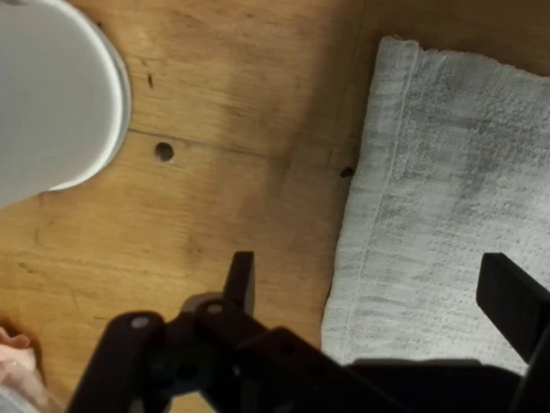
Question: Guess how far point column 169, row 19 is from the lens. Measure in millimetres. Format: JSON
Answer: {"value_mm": 187}

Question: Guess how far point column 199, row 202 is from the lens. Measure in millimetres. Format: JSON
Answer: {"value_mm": 220}

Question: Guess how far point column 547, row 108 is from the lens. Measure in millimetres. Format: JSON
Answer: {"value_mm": 187}

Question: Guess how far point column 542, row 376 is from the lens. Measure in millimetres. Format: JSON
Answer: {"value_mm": 80}

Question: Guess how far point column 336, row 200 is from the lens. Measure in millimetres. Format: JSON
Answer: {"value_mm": 214}

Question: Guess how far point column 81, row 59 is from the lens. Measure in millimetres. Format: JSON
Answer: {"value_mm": 171}

